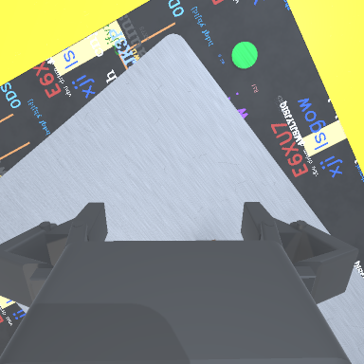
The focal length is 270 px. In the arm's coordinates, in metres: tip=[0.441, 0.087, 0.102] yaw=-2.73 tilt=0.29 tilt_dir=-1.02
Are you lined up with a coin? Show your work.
Coin: pixel (244, 55)
Going straight down, the gripper lands at: (179, 187)
Error right in the image ≈ 0.061 m
Error up in the image ≈ 0.128 m
Image right, in the arm's axes = (cos(yaw), sin(yaw)) = (cos(-2.73), sin(-2.73)) = (-0.916, -0.400)
Image up, in the arm's axes = (-sin(yaw), cos(yaw)) = (0.400, -0.916)
Move = error right × image right + error up × image up = 0.061 × (-0.916, -0.400) + 0.128 × (0.400, -0.916) = (-0.005, -0.142) m
Goal = tip + move = (0.441, 0.087) + (-0.005, -0.142) = (0.436, -0.055) m
Distance to move = √((-0.005)² + (-0.142)²) = 0.142 m
Lined up (within 0.02 m)? 0.142 ≥ 0.02, so no
